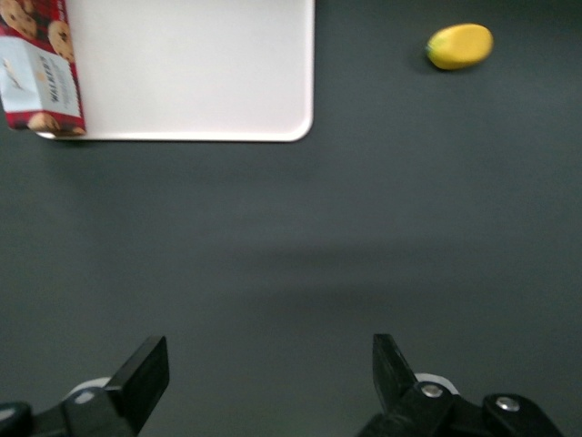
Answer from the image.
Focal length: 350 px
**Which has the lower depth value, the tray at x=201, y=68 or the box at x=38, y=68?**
the box

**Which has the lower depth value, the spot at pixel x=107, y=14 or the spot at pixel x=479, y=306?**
the spot at pixel x=107, y=14

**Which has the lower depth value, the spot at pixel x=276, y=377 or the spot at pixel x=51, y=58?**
the spot at pixel x=51, y=58

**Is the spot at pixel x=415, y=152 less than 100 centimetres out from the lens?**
yes

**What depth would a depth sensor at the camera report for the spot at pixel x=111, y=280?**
50.7 centimetres

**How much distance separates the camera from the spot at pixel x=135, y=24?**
44.5 centimetres

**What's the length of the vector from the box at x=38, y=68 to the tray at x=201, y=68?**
18.0 centimetres

